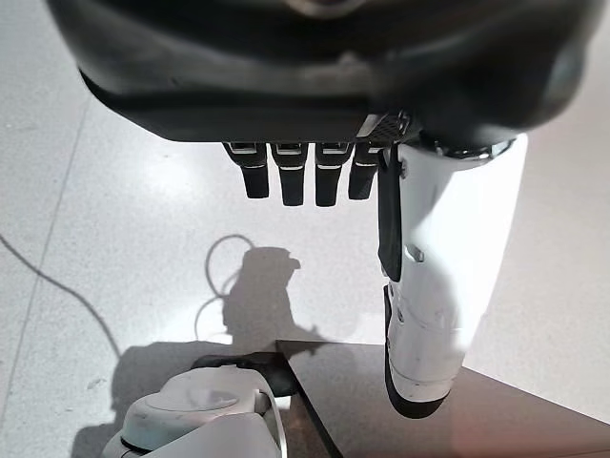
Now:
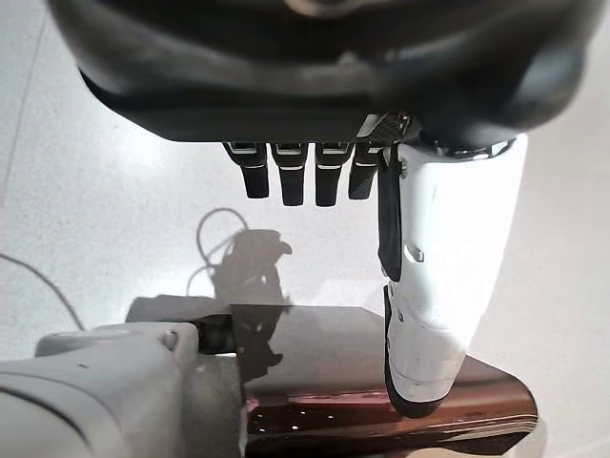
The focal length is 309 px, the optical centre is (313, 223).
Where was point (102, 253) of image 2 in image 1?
[147, 282]
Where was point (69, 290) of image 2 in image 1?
[111, 321]
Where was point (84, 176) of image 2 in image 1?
[133, 203]
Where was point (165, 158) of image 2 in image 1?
[212, 186]
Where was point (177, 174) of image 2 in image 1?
[223, 202]
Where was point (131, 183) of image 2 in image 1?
[178, 211]
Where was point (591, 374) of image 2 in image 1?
out of view
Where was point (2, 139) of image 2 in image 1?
[57, 168]
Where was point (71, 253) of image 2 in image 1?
[116, 282]
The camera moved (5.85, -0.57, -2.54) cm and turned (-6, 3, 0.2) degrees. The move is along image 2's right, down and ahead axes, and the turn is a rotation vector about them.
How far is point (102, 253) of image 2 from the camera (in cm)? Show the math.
In image 1: (147, 282)
Lens distortion: small
Without the rotation = (147, 282) rotated by (6, -3, -0.2) degrees = (128, 251)
Disparity in x = 128 − 102 = 26 px
Pixels from centre = 128 − 313 = -185 px
Depth = (focal length × move right − pixels from centre × move ahead) ÷ disparity = (309 × 5.85 − (-185) × (-2.54)) ÷ 26 = (1807.65 − 469.9) ÷ 26 = 1337.75 ÷ 26 = 51.5 cm
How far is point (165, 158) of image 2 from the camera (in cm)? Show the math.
In image 1: (212, 186)
Lens distortion: small
Without the rotation = (212, 186) rotated by (6, -3, -0.2) degrees = (191, 152)
Disparity in x = 191 − 165 = 26 px
Pixels from centre = 191 − 313 = -122 px
Depth = (focal length × move right − pixels from centre × move ahead) ÷ disparity = (309 × 5.85 − (-122) × (-2.54)) ÷ 26 = (1807.65 − 309.88) ÷ 26 = 1497.77 ÷ 26 = 57.6 cm
